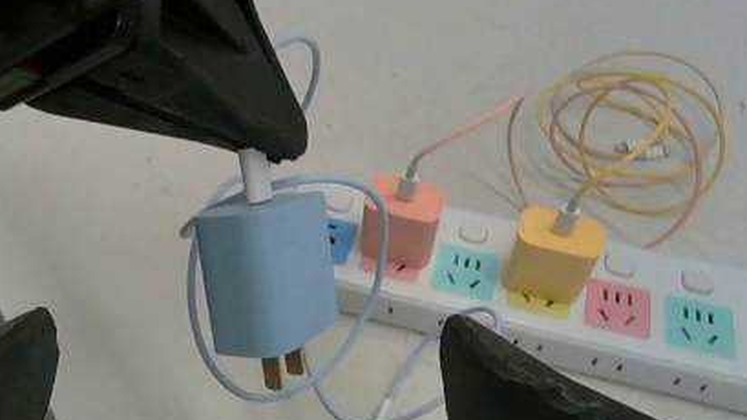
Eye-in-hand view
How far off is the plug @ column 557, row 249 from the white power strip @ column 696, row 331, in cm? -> About 9.2 centimeters
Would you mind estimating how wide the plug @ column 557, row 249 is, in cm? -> About 4.1 centimeters
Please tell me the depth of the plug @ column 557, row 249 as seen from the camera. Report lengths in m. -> About 0.365 meters
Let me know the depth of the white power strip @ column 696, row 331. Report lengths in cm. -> About 37.7 centimeters
